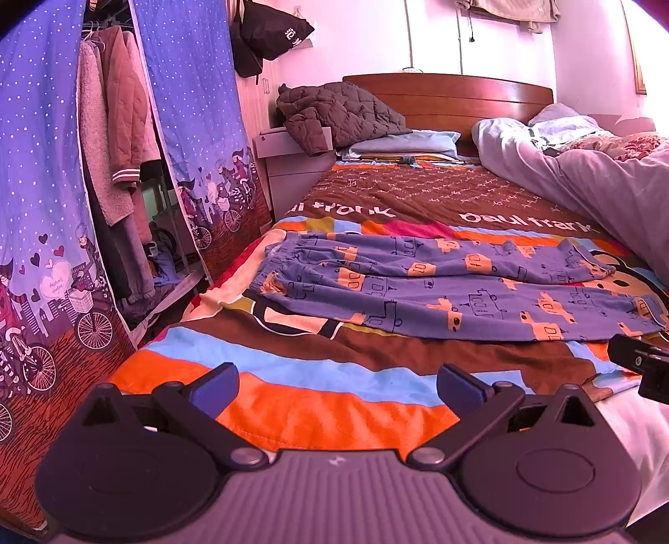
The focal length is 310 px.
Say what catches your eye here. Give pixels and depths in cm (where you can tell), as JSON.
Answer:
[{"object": "striped cartoon bedspread", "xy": [317, 376], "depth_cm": 27.0}, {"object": "curtained wardrobe", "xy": [54, 201]}, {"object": "brown jacket", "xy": [338, 112], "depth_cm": 143.7}]

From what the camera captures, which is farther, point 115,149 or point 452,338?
point 115,149

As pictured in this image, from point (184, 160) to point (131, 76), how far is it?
13.85 inches

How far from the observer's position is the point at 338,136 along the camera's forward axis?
147.0cm

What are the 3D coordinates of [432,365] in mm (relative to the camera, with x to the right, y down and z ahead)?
(95, 77, 295)

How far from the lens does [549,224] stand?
66.1cm

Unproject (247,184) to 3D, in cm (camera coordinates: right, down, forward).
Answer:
(-38.7, -44.8, 123.8)

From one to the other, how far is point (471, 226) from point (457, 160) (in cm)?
102.8

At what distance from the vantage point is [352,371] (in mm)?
283

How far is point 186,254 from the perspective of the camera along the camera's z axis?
1072 millimetres

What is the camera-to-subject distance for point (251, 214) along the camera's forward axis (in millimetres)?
1285

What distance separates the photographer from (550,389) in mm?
218

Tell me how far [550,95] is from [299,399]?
2.395 m

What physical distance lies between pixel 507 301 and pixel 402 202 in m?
0.529

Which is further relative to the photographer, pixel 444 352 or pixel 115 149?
pixel 115 149

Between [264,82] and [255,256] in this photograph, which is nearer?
[255,256]

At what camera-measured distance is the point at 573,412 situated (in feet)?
0.224

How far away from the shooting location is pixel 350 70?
67.47 inches
